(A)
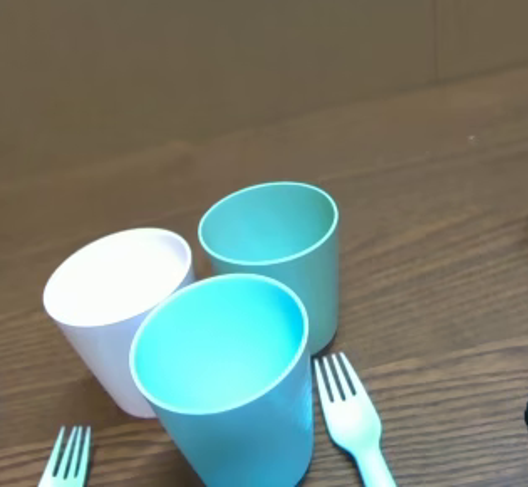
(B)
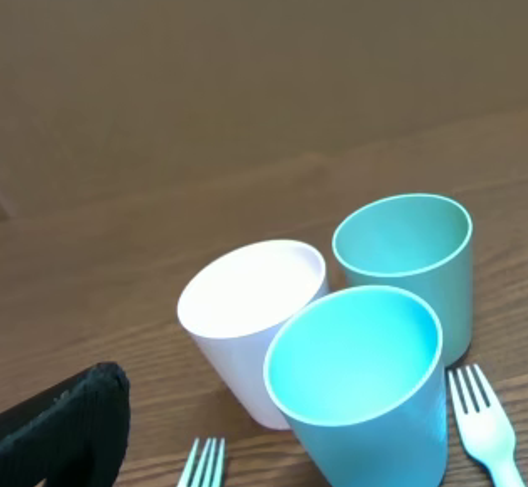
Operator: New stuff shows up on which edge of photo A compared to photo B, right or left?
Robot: Right.
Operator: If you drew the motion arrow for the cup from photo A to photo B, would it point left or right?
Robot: Right.
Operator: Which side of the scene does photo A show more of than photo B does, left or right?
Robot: Right.
